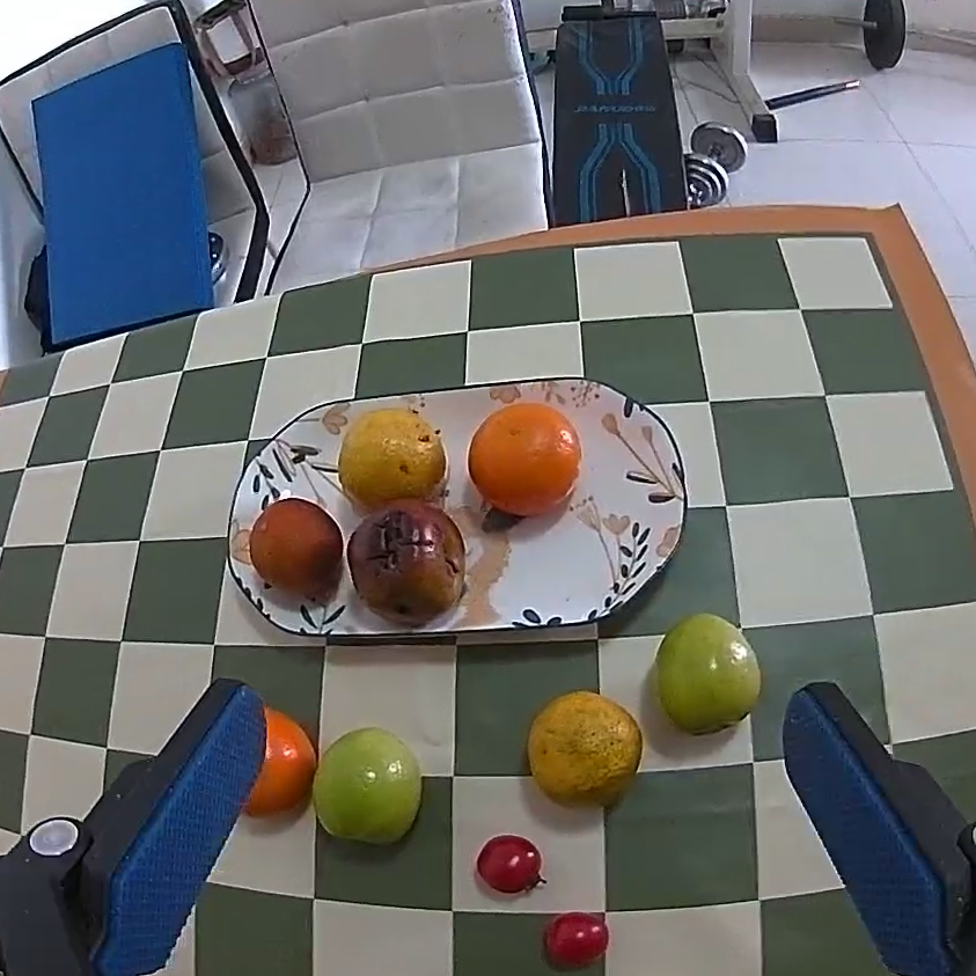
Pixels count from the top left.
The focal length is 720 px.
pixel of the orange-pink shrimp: can't see any orange-pink shrimp
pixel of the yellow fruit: (395, 455)
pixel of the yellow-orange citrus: (582, 747)
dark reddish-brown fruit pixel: (295, 549)
